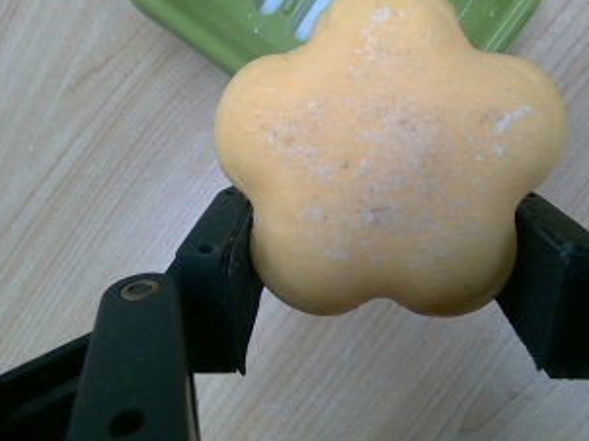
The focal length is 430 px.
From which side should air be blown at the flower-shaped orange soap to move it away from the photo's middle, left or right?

left

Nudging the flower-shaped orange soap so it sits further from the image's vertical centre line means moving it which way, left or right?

right

